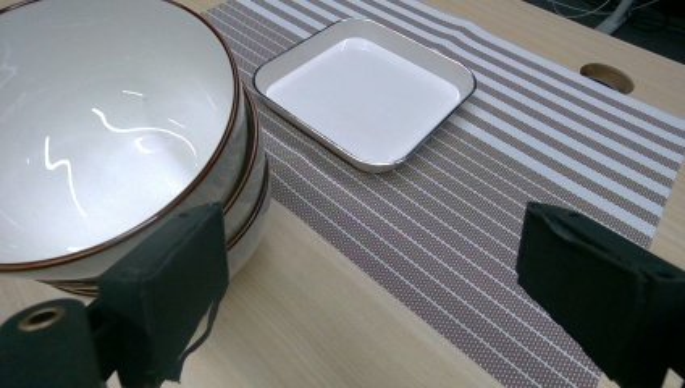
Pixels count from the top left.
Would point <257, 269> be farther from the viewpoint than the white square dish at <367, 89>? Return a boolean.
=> false
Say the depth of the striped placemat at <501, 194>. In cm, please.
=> 25.6 cm
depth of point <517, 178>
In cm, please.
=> 26.5 cm
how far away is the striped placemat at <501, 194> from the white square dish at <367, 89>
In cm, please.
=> 14.4 cm
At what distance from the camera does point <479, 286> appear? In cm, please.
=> 21.5 cm
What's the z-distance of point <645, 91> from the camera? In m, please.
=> 0.336 m
